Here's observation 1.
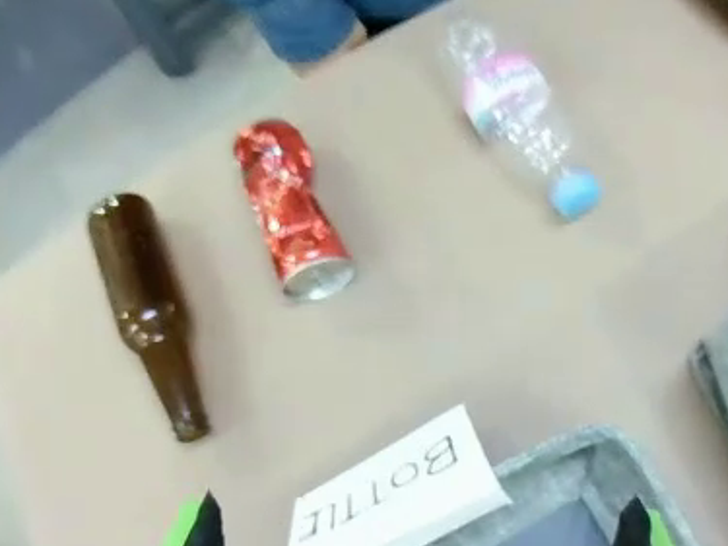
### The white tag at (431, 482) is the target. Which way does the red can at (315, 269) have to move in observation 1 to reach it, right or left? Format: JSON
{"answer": "right"}

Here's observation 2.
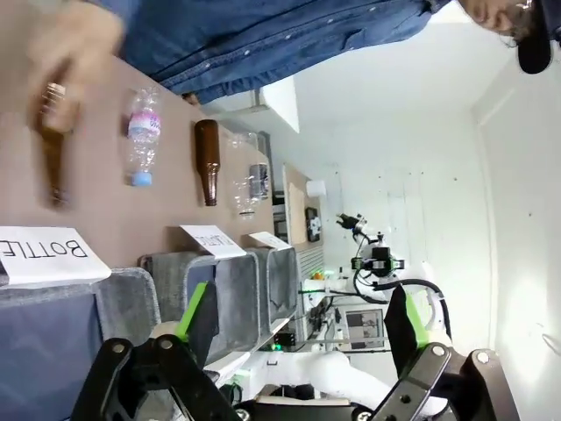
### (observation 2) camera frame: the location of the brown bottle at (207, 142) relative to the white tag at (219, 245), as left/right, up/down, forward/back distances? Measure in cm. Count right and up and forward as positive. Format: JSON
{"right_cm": -4.6, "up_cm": 21.9, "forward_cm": 8.4}

